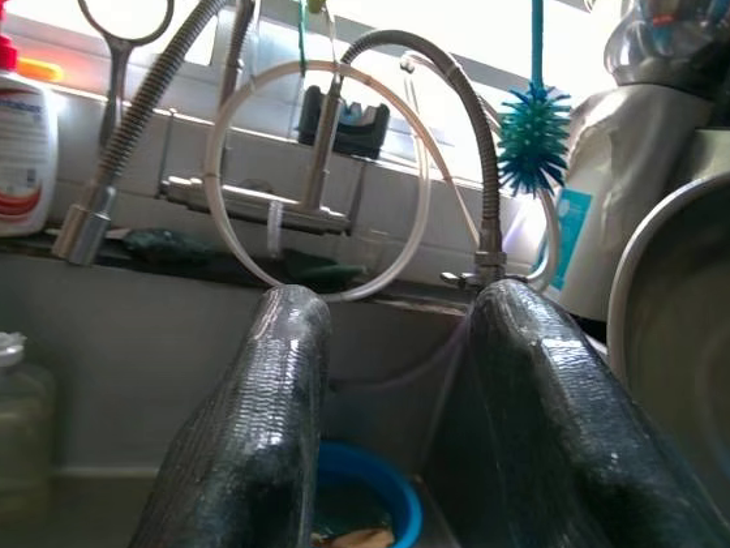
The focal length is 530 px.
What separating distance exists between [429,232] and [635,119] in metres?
0.231

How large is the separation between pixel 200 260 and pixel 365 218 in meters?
0.178

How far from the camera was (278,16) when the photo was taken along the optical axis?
49.1cm

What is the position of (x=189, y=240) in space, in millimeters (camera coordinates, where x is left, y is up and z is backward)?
(167, 32, -493)

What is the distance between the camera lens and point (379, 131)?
0.559 metres

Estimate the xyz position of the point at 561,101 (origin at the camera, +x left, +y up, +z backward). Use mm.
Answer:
(-162, 143, -426)

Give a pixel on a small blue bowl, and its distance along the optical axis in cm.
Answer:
(357, 512), 51.6 cm

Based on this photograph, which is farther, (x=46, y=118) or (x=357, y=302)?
(x=357, y=302)

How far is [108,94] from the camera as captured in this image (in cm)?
47.8

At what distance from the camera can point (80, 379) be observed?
47.7cm

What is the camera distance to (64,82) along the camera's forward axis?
1.599 feet

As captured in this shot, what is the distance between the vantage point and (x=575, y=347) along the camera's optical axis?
0.071 meters

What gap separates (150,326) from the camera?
1.587 ft

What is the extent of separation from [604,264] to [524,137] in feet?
0.558

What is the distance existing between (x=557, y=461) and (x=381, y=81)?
46.9 centimetres

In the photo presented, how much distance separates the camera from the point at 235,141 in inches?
20.57

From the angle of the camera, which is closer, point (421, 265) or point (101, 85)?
point (101, 85)

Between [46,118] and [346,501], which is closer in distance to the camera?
[46,118]
